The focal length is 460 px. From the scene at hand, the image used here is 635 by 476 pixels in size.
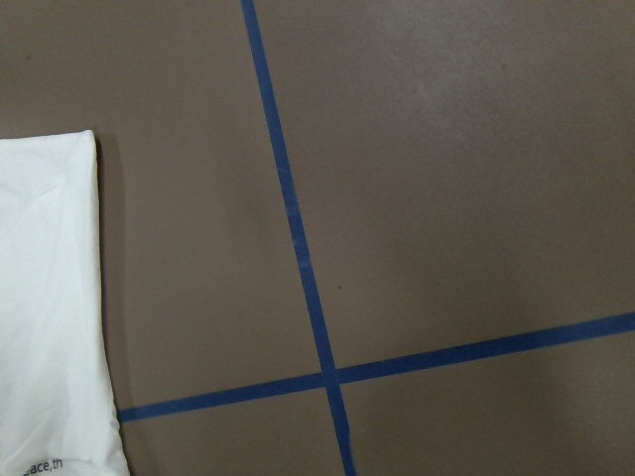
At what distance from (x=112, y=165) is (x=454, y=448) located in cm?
32.7

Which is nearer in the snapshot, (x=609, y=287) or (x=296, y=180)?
(x=609, y=287)

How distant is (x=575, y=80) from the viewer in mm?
271

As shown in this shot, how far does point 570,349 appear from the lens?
0.865 ft

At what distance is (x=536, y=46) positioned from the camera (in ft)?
0.92

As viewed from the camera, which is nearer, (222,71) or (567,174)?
(567,174)

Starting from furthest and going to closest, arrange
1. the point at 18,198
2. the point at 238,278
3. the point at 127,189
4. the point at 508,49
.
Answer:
1. the point at 18,198
2. the point at 127,189
3. the point at 238,278
4. the point at 508,49

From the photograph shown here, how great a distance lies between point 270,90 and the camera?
333mm

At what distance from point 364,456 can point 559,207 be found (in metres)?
0.20

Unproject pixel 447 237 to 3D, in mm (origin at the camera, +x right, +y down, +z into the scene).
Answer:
(81, 1, 288)

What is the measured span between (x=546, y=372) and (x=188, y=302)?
24.4cm

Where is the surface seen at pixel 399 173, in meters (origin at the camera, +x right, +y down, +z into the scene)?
(0.053, -0.042, 0.300)

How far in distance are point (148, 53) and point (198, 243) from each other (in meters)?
0.16

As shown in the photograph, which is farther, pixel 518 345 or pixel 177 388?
pixel 177 388

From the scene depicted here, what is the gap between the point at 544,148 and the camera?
0.900 ft

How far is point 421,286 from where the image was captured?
291 millimetres

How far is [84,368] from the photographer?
358mm

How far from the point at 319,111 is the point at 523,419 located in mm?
234

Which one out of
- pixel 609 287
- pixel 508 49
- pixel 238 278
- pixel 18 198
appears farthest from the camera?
pixel 18 198

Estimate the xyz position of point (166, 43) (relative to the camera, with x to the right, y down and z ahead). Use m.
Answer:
(-0.121, -0.154, 0.365)

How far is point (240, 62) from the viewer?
34.3 centimetres

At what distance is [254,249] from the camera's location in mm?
329
